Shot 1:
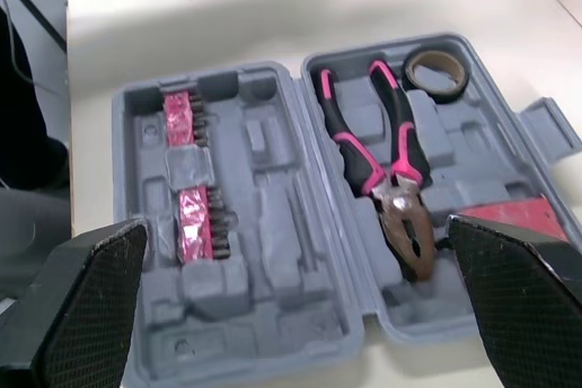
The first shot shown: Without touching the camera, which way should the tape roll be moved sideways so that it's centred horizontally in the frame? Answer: left
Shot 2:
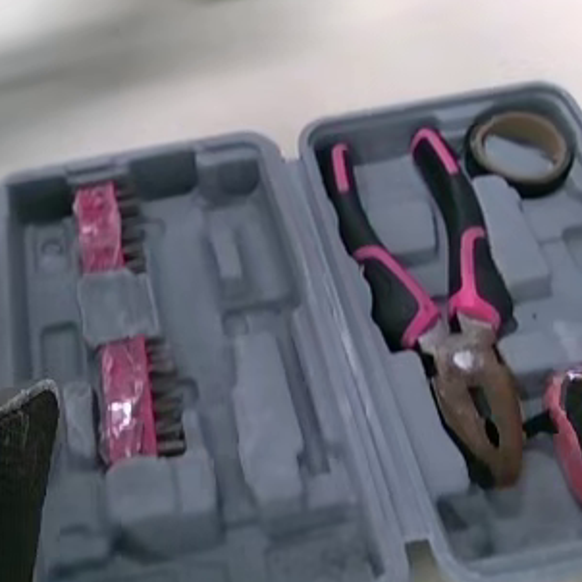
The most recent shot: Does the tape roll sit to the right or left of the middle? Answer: right
